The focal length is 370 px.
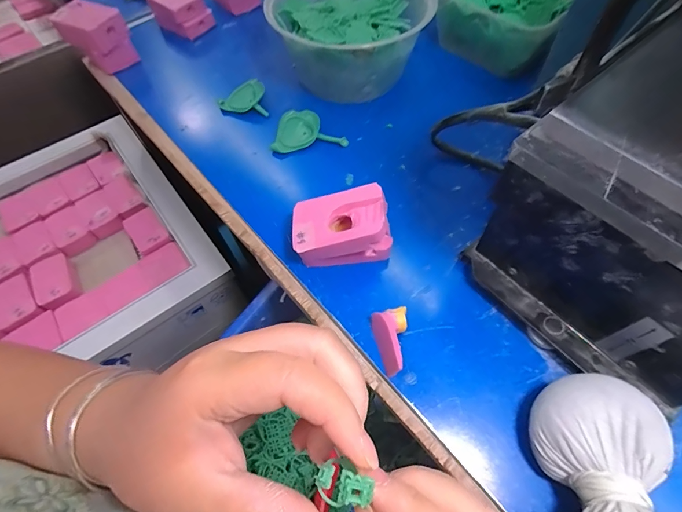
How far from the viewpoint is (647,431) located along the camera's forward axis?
0.604ft

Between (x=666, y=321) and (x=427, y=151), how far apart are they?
0.233m

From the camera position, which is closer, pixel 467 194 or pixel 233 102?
pixel 467 194

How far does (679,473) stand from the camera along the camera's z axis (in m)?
0.214

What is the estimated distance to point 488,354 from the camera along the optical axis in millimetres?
255

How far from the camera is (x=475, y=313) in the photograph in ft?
0.890

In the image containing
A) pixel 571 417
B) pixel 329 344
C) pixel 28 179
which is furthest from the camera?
pixel 28 179

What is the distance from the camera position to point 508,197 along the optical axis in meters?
0.218

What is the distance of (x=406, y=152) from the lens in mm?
359

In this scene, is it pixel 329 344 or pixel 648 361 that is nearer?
pixel 329 344

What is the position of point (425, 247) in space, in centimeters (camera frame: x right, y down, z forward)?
(7.0, -0.7, 30.4)

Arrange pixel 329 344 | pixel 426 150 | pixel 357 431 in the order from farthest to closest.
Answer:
pixel 426 150
pixel 329 344
pixel 357 431

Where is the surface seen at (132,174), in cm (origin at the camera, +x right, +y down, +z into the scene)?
(-33.2, -13.0, 58.9)

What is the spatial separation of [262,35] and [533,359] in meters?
0.486

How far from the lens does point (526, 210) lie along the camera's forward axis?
21.4 cm

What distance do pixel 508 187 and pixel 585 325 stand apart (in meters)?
0.106

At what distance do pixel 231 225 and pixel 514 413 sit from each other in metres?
0.261

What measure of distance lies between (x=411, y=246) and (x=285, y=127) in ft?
0.588

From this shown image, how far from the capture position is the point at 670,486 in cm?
21.2

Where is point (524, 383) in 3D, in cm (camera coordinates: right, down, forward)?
(12.2, 8.5, 24.4)

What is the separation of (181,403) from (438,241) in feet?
0.757

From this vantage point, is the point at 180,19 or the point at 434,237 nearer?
the point at 434,237

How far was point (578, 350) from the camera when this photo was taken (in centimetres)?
23.9
